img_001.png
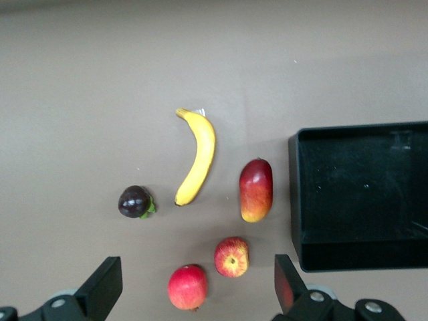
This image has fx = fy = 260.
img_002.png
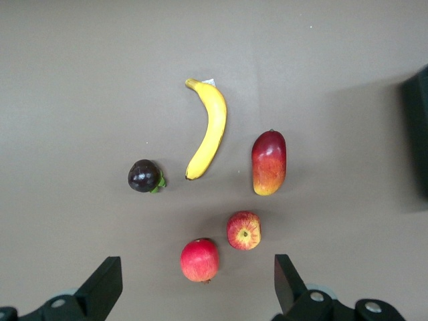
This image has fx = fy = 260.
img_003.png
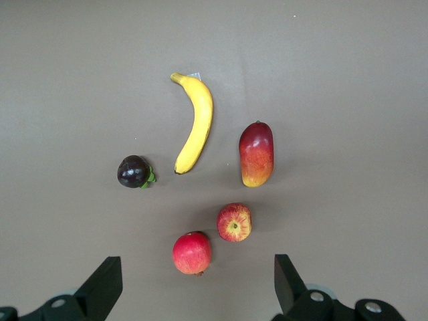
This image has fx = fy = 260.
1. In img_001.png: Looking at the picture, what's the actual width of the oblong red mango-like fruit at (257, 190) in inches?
2.4
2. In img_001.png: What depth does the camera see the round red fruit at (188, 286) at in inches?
19.0
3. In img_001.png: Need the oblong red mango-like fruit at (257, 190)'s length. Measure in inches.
4.5
